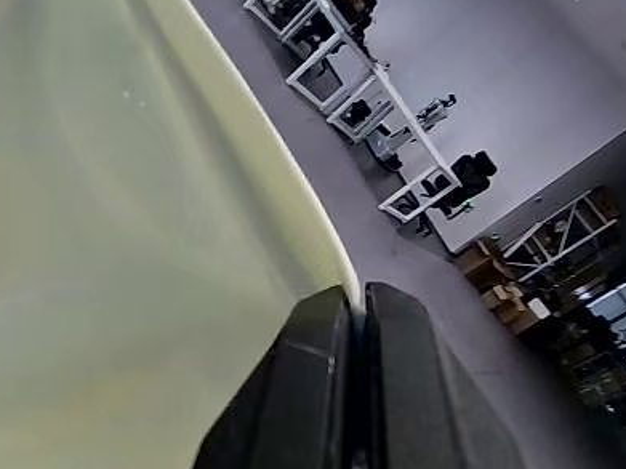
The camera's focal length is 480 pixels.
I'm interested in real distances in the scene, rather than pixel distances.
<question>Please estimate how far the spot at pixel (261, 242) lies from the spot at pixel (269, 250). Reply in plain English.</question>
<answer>About 0.3 cm, straight-line.</answer>
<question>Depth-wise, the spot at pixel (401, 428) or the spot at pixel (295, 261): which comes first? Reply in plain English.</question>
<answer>That would be the spot at pixel (401, 428).</answer>
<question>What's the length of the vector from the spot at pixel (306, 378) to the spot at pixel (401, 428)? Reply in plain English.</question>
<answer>It's about 1.5 cm.</answer>
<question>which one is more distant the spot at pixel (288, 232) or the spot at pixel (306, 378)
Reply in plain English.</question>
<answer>Looks like the spot at pixel (288, 232).</answer>
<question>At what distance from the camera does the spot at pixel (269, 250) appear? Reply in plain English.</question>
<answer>I'd say 10.5 cm.</answer>
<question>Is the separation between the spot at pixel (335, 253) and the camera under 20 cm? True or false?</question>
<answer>true</answer>
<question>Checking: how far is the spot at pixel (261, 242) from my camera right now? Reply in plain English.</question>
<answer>10.6 cm, roughly.</answer>
